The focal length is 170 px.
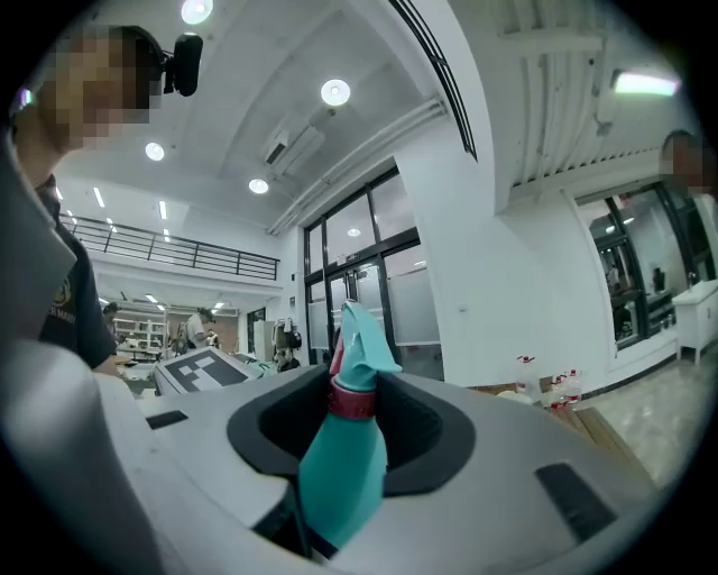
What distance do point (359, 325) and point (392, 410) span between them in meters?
0.052

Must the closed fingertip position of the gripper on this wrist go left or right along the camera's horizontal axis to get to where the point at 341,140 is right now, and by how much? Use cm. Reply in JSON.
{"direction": "left", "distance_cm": 26.9}

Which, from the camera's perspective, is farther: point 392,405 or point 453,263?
point 453,263

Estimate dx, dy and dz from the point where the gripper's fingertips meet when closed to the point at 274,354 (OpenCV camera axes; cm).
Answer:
(-194.3, 160.3, 358.9)

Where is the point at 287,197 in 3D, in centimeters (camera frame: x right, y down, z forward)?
(-172.8, -227.0, 388.6)

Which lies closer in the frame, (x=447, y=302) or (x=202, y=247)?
(x=447, y=302)

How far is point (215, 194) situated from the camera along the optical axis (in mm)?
3141

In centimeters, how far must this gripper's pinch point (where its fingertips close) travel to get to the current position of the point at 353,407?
2.8

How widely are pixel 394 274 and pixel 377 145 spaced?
2558 millimetres

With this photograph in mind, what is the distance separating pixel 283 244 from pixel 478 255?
4.761 metres

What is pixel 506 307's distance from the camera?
1.621 metres

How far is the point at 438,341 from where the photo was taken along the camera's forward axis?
2401mm

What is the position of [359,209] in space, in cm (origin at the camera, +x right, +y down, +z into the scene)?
(9.5, -168.7, 355.7)

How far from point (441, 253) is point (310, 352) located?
11.971 ft

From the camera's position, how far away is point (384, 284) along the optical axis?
3069 millimetres

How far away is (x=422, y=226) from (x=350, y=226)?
1.769 metres

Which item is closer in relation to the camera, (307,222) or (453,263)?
(453,263)

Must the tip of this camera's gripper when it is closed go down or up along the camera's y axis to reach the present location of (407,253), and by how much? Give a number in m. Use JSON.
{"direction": "up", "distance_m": 0.617}

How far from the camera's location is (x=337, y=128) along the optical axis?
8.418 ft

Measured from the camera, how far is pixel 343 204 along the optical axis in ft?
12.497

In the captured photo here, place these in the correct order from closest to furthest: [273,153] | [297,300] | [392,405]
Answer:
[392,405]
[273,153]
[297,300]

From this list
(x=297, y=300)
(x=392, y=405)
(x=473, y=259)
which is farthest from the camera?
(x=297, y=300)

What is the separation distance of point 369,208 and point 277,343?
3.607m

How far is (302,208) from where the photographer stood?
4.025 m

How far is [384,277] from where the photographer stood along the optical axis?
10.102 ft

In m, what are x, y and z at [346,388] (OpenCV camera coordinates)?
(-0.005, 0.059, 0.088)

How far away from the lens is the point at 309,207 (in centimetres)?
399.1
